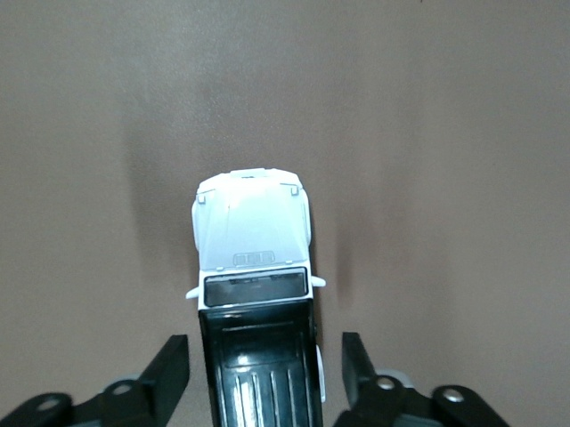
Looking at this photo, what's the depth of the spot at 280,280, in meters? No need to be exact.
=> 0.14 m
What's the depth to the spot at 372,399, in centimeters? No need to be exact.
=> 10 cm
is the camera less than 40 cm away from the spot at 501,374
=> yep
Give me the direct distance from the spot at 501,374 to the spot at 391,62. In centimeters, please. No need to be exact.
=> 18 cm
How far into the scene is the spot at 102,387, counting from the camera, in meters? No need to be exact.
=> 0.18 m
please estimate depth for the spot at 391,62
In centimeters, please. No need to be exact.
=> 17 cm
